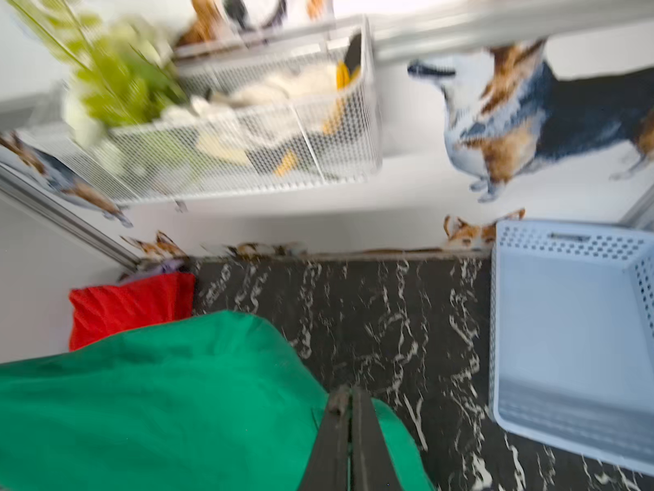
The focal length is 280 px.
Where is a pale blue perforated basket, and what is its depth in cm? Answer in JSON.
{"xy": [565, 339], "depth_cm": 48.0}
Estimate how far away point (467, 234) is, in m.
0.60
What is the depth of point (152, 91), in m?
0.28
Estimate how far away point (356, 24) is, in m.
0.30
